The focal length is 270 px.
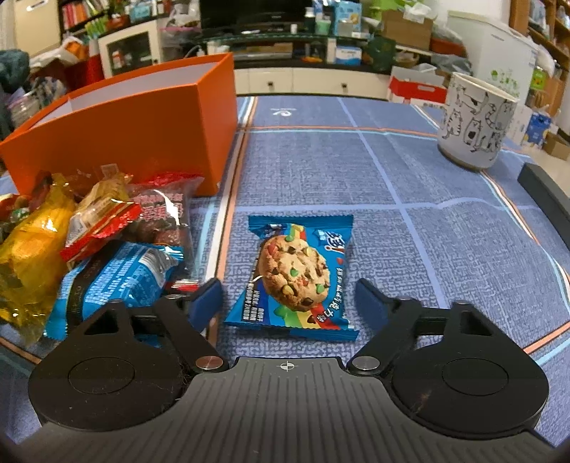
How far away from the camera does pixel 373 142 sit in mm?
313

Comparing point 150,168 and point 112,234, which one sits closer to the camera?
point 112,234

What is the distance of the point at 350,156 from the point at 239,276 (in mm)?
187

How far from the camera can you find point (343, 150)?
295 millimetres

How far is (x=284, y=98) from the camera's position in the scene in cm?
43.5

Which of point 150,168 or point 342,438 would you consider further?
point 150,168

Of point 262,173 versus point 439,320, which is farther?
point 262,173

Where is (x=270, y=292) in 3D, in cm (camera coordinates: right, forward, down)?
(-1.1, 14.2, 3.7)

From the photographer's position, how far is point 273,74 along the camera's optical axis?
1.276m

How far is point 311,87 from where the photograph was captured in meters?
1.322

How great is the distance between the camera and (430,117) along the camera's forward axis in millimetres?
409

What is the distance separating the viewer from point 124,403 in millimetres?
38

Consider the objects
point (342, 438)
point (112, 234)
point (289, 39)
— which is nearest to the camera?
point (342, 438)

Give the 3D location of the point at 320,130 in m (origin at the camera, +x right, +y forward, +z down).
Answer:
(0.039, 0.334, -0.123)

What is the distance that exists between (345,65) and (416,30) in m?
0.531

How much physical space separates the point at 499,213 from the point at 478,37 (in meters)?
1.661

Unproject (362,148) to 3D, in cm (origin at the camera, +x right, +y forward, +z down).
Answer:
(8.5, 30.1, -9.0)

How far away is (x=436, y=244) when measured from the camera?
191 mm

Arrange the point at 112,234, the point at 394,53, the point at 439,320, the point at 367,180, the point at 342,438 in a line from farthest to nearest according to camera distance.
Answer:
the point at 394,53 > the point at 367,180 > the point at 112,234 > the point at 439,320 > the point at 342,438

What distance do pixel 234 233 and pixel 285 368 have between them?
0.497 ft

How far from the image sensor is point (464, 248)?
0.188m

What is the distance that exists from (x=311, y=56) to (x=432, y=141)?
1292 mm

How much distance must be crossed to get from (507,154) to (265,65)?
4.202ft
